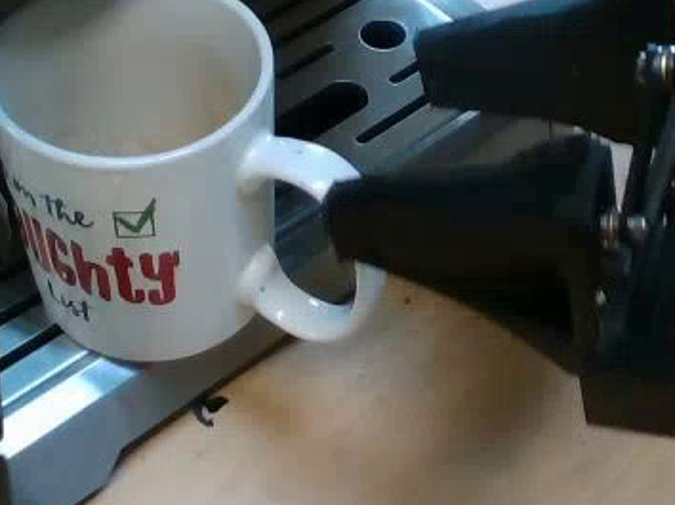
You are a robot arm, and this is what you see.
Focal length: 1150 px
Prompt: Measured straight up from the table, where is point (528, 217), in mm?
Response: Its height is 182 mm.

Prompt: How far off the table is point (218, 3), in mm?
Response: It's 148 mm up.

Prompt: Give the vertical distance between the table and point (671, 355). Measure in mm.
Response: It's 186 mm up.

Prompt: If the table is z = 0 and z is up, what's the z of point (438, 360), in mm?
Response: Its height is 0 mm.

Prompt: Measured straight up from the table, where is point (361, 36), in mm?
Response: It's 52 mm up.

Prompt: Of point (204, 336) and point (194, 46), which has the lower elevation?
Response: It's point (204, 336).

